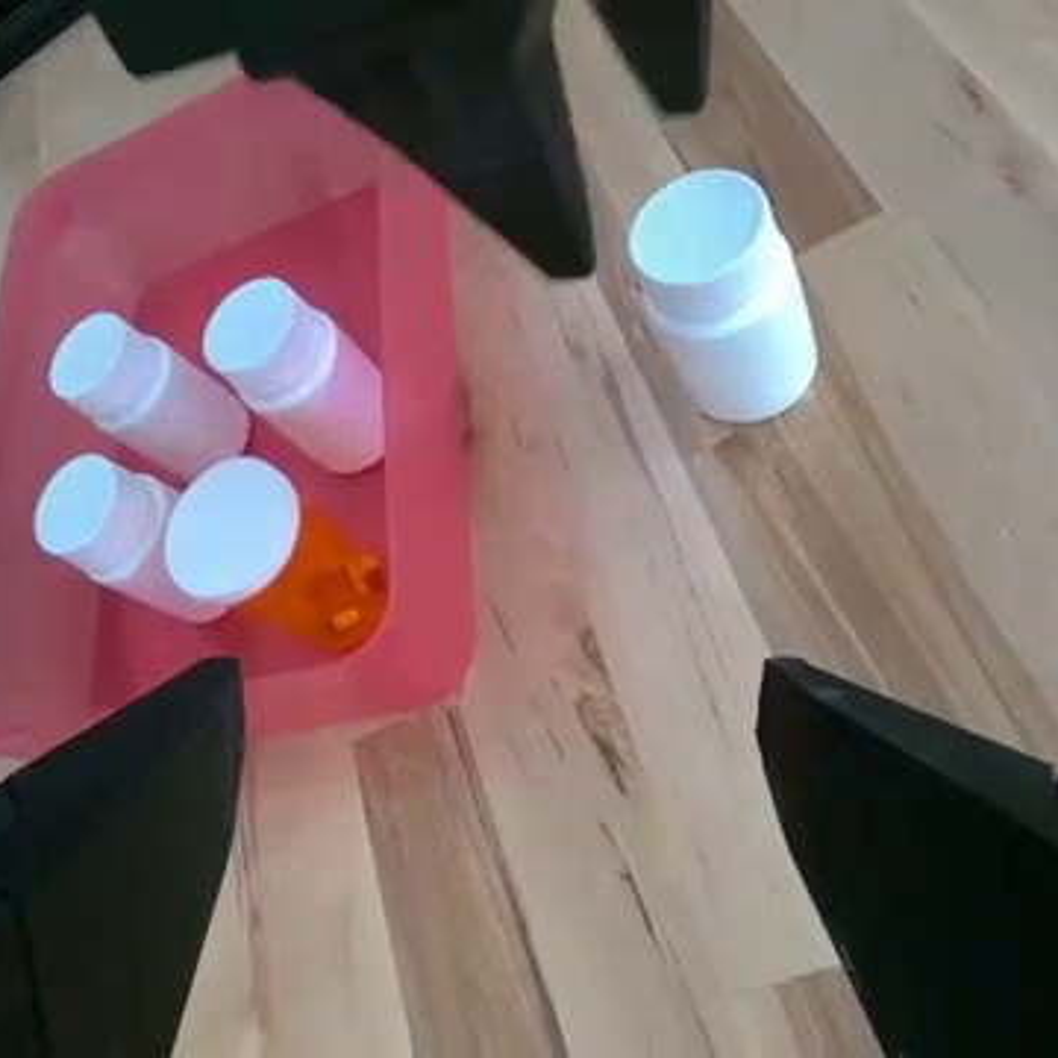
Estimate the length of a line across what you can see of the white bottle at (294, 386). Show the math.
Physical size ≈ 3.8 cm
Edge pixels: (265, 416), (346, 335)
Apparent size = √((346 − 265)² + (416 − 335)²) = 115 px
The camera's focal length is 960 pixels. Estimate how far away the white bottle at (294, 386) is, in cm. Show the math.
Depth = focal length × physical size / apparent size = 960 × 3.8 / 115 = 31.7 cm
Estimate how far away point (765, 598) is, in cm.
26.7
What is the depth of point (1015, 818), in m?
0.068
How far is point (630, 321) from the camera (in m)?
0.325
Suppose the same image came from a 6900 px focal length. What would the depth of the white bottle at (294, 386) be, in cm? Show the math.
Depth = focal length × physical size / apparent size = 6900 × 3.8 / 115 = 228.0 cm
